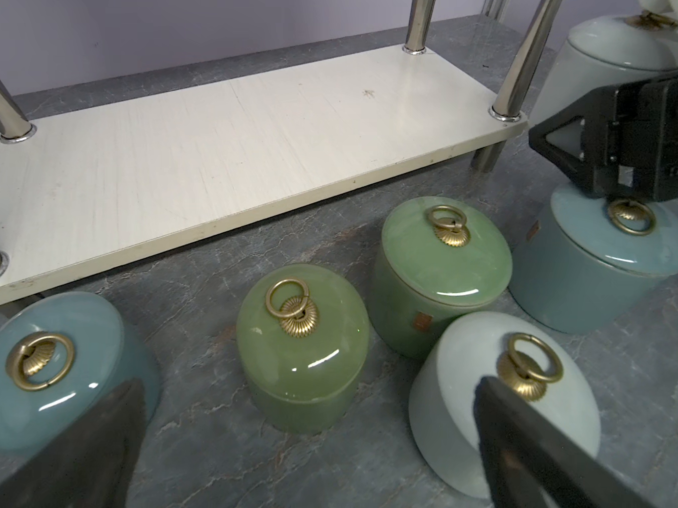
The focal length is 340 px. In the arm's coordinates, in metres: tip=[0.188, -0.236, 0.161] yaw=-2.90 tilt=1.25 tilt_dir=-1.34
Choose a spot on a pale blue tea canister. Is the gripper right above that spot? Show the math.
Pale blue tea canister: pixel (46, 367)
Spot straight below the gripper: (295, 486)
Offset right in the image ≈ -0.123 m
Offset up in the image ≈ 0.033 m
Image right, in the arm's axes = (cos(yaw), sin(yaw)) = (cos(-2.90), sin(-2.90)) = (-0.971, -0.239)
Image up, in the arm's axes = (-sin(yaw), cos(yaw)) = (0.239, -0.971)
Move = offset right × image right + offset up × image up = -0.123 × (-0.971, -0.239) + 0.033 × (0.239, -0.971) = (0.127, -0.003) m
Goal = tip + move = (0.188, -0.236) + (0.127, -0.003) = (0.315, -0.239) m
Length of the move = √(0.127² + (-0.003)²) = 0.127 m
Lined up (within 0.02 m)? 0.127 ≥ 0.02, so no
